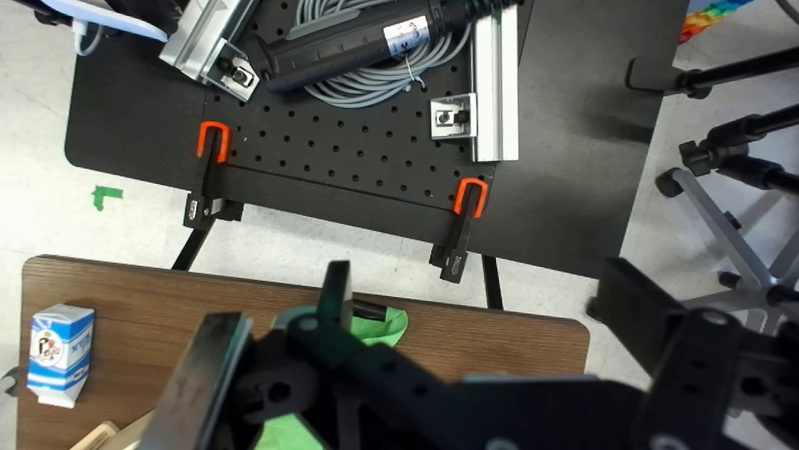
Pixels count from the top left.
How long is the milk carton at 61,354 please? Give it in m. Number only.
0.104
